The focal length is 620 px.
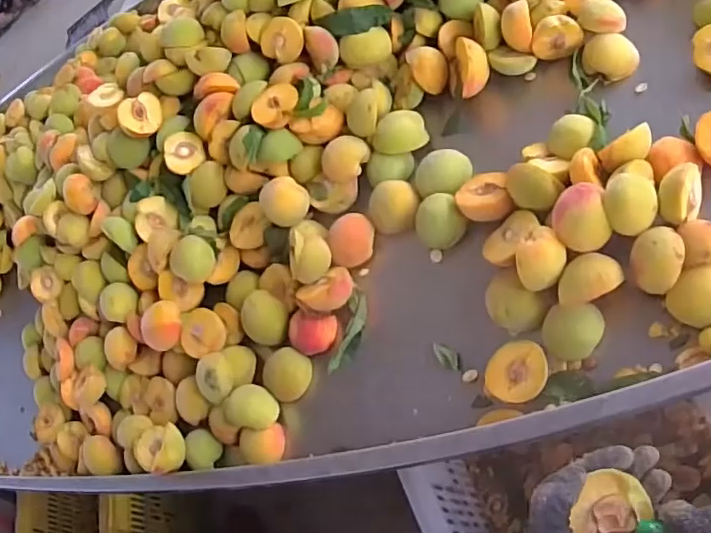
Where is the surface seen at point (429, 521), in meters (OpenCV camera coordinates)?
(0.066, 0.288, 0.653)

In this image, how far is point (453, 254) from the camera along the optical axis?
657 millimetres

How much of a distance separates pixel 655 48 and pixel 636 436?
464 mm

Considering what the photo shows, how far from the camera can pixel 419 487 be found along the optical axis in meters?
0.681

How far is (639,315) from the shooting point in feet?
1.716

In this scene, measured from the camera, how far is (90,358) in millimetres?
809

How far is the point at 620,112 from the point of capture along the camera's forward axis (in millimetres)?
613

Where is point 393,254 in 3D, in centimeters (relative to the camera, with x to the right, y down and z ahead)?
(4.3, -1.4, 69.8)

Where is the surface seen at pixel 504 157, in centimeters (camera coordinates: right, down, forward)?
(19.0, -14.0, 76.2)

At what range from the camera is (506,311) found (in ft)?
1.861

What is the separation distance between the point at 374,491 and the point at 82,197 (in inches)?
26.80

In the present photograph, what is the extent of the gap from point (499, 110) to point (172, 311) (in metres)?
0.483

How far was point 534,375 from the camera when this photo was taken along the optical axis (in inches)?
20.50

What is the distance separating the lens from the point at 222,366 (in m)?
0.685

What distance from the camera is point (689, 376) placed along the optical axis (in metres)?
0.430
